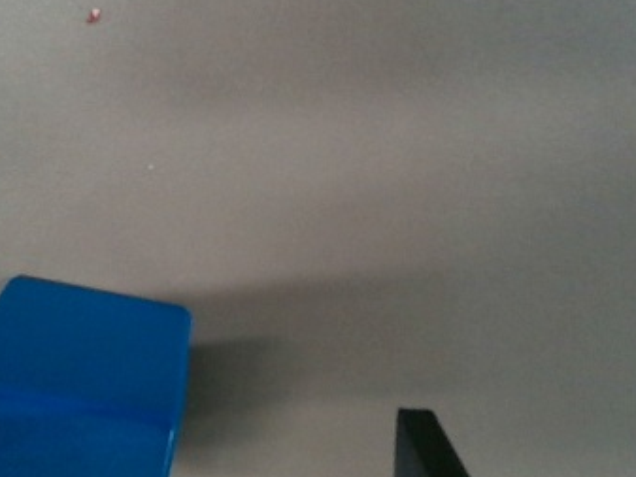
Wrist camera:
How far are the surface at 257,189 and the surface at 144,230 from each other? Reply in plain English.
My estimate is 3.2 centimeters.
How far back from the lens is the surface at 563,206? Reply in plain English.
The surface at 563,206 sits about 20.3 centimeters away.
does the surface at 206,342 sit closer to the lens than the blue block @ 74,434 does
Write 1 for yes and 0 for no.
0
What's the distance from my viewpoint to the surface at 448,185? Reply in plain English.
Approximately 19.7 centimeters.
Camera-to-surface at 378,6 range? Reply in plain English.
Its depth is about 17.7 centimeters.
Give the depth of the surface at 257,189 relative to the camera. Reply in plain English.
Roughly 19.0 centimeters from the viewpoint.
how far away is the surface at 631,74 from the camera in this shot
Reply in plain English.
19.2 centimeters.
